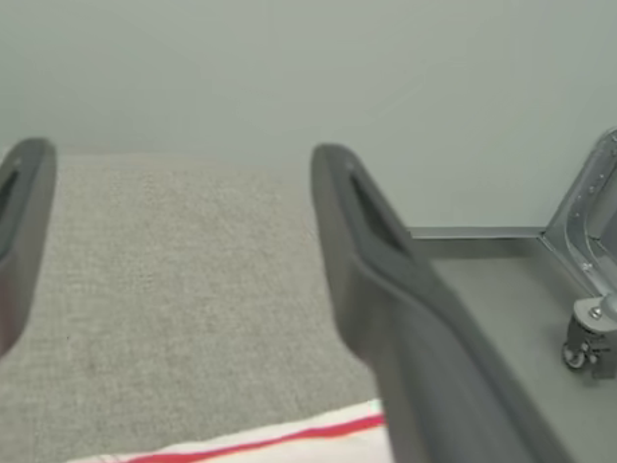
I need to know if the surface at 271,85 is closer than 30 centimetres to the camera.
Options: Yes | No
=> No
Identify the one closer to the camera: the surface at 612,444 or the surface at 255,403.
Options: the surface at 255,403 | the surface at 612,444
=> the surface at 255,403
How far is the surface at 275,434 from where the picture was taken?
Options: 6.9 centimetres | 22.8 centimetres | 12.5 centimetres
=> 22.8 centimetres
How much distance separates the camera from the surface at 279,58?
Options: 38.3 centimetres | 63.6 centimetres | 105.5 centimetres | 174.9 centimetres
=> 63.6 centimetres
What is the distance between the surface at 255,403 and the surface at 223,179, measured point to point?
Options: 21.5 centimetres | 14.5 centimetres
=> 14.5 centimetres
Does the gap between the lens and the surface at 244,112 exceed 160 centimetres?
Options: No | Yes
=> No
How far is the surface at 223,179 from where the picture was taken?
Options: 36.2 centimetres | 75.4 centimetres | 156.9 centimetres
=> 36.2 centimetres
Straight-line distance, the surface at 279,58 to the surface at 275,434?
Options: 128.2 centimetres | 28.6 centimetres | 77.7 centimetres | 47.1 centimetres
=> 47.1 centimetres
